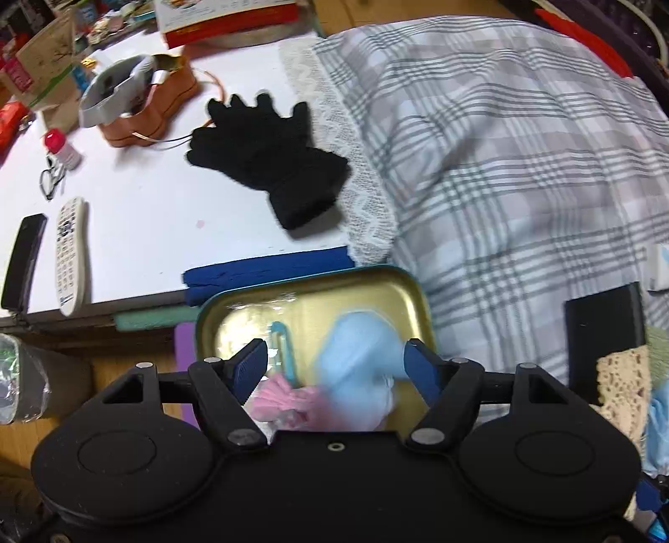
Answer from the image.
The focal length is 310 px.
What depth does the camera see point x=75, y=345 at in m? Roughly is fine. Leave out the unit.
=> 0.51
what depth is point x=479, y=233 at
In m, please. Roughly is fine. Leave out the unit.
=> 0.24
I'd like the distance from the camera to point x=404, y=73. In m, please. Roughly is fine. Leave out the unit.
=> 0.31
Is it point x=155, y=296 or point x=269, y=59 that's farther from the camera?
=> point x=269, y=59
